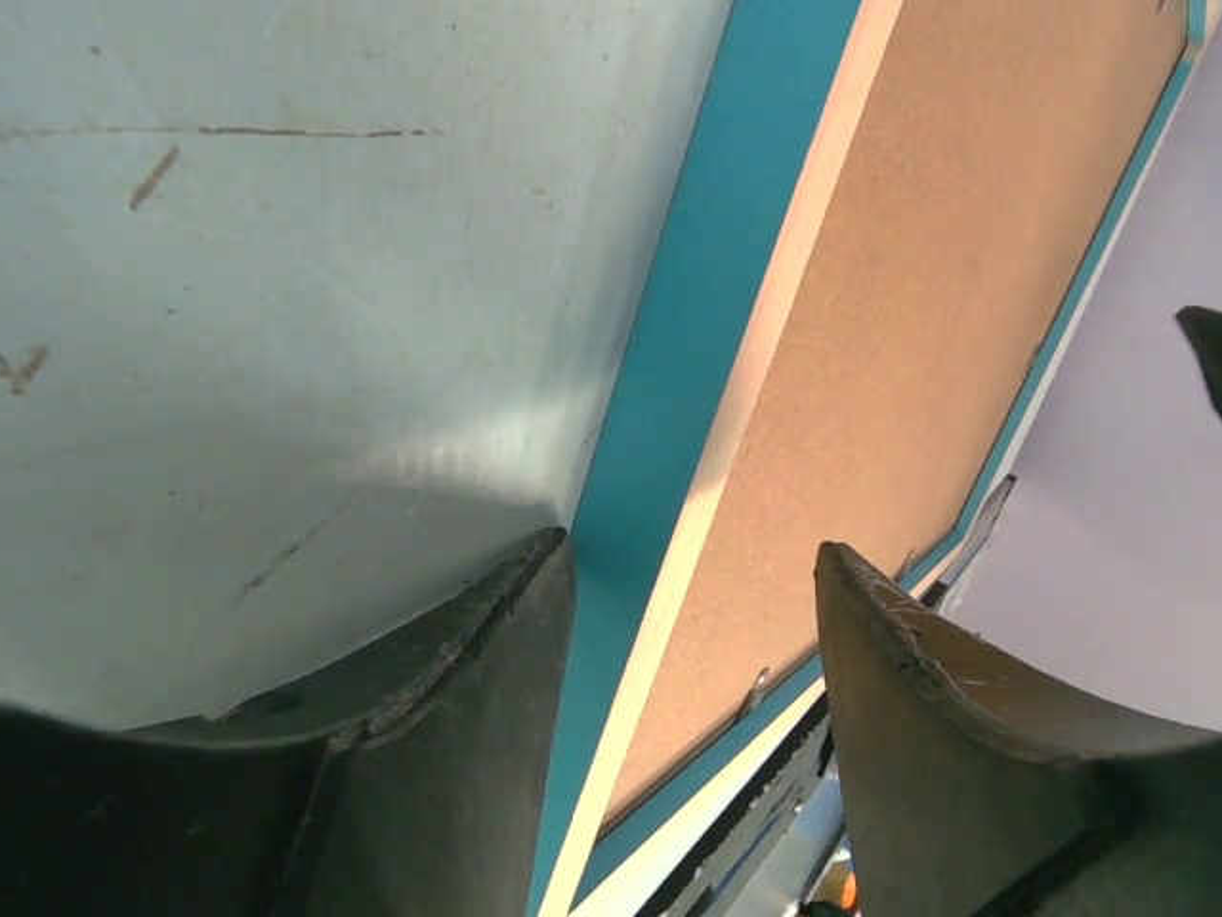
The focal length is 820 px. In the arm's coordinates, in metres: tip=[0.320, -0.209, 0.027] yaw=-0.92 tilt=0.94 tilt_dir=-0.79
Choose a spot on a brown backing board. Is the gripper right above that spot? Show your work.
Brown backing board: at (1022, 81)
Spot straight below the gripper: (682, 559)
Offset right in the image: about 0.202 m
Offset up in the image: about 0.023 m
Image right, in the arm's axes = (cos(yaw), sin(yaw)) = (cos(-0.92), sin(-0.92)) = (0.606, -0.796)
Image up, in the arm's axes = (-sin(yaw), cos(yaw)) = (0.796, 0.606)
Move = offset right * image right + offset up * image up = 0.202 * (0.606, -0.796) + 0.023 * (0.796, 0.606) = (0.141, -0.147) m
Goal = tip + move = (0.320, -0.209) + (0.141, -0.147) = (0.461, -0.356) m
Length of the move = sqrt(0.141^2 + (-0.147)^2) = 0.204 m
Lined up (within 0.02 m)? 0.204 >= 0.02, so no
